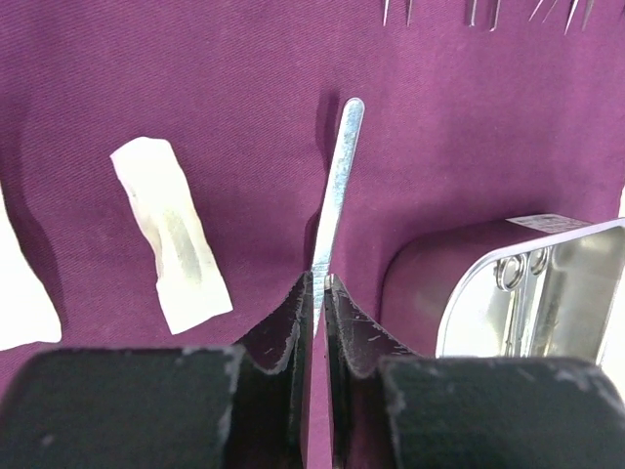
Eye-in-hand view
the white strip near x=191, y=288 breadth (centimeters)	1.7
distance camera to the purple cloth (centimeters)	19.0
